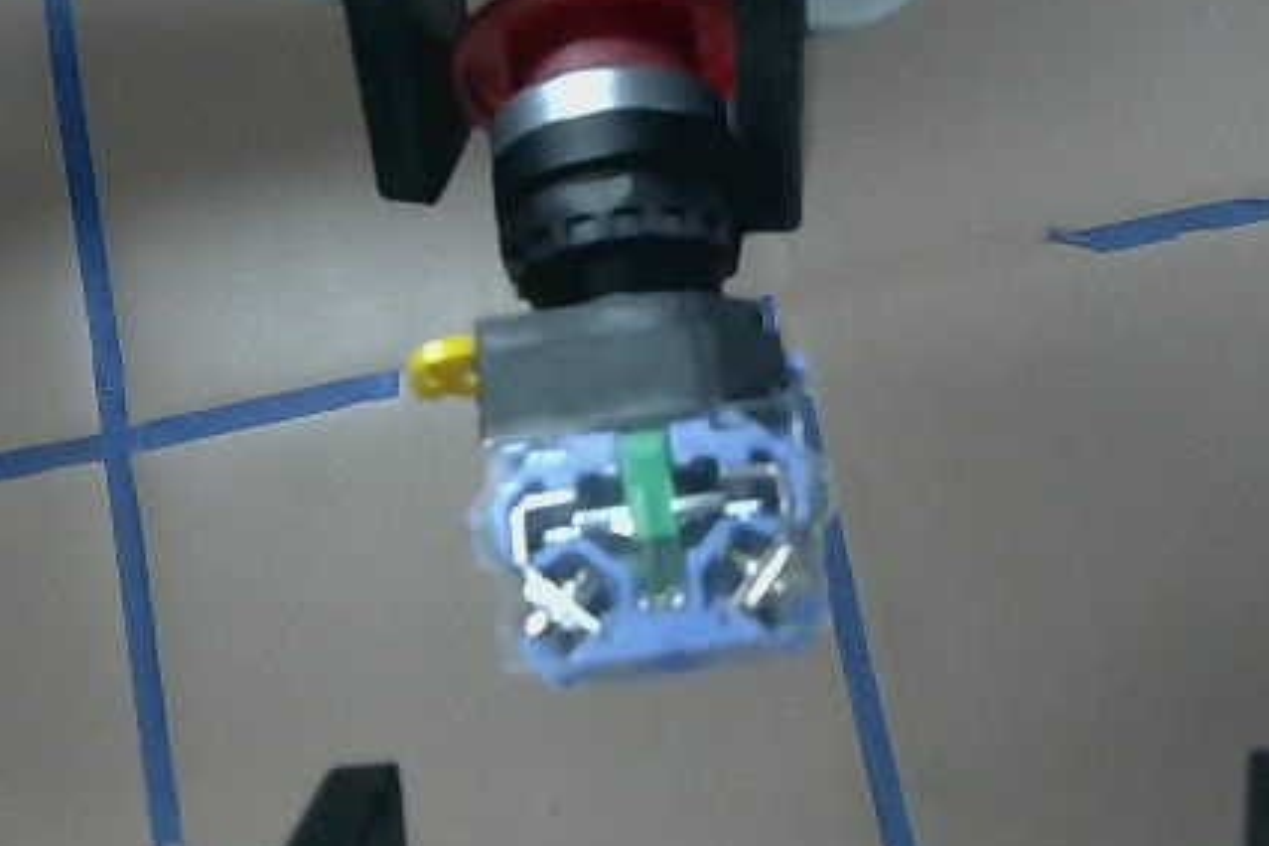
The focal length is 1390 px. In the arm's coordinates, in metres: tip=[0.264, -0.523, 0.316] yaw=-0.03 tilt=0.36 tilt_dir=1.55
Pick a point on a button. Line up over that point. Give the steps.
Button: pixel (630, 382)
Spot straight below the gripper: (763, 696)
Error right in the image ≈ -0.021 m
Error up in the image ≈ 0.048 m
Image right, in the arm's axes = (cos(yaw), sin(yaw)) = (cos(-0.03), sin(-0.03)) = (1.000, -0.030)
Image up, in the arm's axes = (-sin(yaw), cos(yaw)) = (0.030, 1.000)
Move = error right * image right + error up * image up = -0.021 * (1.000, -0.030) + 0.048 * (0.030, 1.000) = (-0.020, 0.049) m
Target = tip + move = (0.264, -0.523) + (-0.020, 0.049) = (0.244, -0.474) m
Distance to move = sqrt((-0.020)^2 + 0.049^2) = 0.053 m
Lined up before moving (within 0.02 m)? 0.053 >= 0.02, so no
